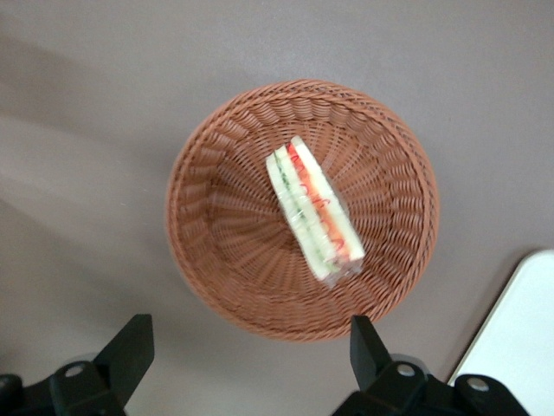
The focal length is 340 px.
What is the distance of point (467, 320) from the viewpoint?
0.440 m

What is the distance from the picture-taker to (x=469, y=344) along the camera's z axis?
0.450 m

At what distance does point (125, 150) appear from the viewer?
0.400 meters

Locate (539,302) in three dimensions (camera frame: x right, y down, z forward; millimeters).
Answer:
(332, 115, 426)

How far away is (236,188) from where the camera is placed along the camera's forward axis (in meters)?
0.397

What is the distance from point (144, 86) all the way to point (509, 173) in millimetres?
432

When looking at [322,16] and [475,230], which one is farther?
[475,230]

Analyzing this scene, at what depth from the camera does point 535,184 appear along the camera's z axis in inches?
15.32

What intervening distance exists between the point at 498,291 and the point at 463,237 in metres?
0.090

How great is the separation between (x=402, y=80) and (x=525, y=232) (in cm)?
24.0

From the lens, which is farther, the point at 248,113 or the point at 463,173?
the point at 463,173

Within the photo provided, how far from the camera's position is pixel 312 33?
35.7cm

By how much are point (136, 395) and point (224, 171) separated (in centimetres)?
36.7

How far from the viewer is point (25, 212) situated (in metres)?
0.427

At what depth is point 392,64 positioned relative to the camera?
36.2 cm

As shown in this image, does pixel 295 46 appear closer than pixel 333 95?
No

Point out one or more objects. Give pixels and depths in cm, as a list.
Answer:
- flat cream tray (520, 347): 44.4 cm
- round reddish-brown wicker basket (216, 251): 41.5 cm
- sandwich (313, 208): 31.5 cm

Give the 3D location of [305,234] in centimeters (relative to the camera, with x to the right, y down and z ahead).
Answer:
(2.4, 2.0, 30.9)
